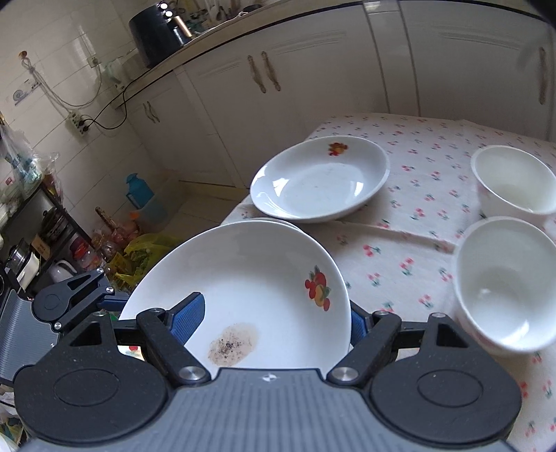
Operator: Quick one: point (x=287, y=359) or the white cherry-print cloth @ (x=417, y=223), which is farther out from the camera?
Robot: The white cherry-print cloth @ (x=417, y=223) is the farther one.
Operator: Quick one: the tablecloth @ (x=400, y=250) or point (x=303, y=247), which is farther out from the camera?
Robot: The tablecloth @ (x=400, y=250) is the farther one.
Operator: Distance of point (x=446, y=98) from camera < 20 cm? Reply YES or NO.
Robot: NO.
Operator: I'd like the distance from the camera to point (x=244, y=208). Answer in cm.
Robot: 37.5 cm, roughly.
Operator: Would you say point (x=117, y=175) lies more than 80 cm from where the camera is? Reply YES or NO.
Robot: YES.
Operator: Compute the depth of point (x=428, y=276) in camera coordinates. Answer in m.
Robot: That's 0.198 m.
